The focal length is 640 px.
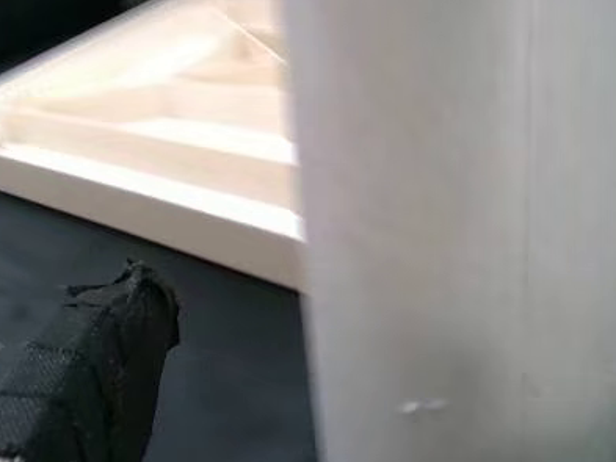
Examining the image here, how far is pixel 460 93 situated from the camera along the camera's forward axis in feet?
0.18

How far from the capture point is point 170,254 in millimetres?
331

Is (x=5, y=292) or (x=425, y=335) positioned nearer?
(x=425, y=335)

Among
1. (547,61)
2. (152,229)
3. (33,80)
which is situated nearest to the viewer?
(547,61)

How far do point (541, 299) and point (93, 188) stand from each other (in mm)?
325

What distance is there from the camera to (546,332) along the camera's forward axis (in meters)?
0.06

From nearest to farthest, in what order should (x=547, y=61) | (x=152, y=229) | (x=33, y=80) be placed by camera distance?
(x=547, y=61) < (x=152, y=229) < (x=33, y=80)

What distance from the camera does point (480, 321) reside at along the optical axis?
0.200 ft

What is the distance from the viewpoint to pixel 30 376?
0.07 meters

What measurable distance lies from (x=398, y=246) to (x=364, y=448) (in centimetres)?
2.5

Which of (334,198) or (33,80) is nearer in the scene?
(334,198)

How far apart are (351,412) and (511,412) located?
17 millimetres

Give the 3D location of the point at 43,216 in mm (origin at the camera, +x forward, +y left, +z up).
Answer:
(395, 162, 8)

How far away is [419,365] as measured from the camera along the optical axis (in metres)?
0.06

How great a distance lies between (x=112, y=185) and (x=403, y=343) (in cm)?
29.9

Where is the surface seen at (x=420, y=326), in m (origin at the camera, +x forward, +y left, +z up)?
(0.062, -0.011, -0.009)

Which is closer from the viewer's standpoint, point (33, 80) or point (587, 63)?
point (587, 63)

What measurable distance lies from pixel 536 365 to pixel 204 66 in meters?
0.46

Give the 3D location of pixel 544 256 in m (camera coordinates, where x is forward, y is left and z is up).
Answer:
(0.060, -0.023, -0.002)

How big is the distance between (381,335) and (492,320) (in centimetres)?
1.1

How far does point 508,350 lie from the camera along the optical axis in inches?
2.42

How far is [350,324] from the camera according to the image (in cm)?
6.7

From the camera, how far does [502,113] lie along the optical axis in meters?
0.06
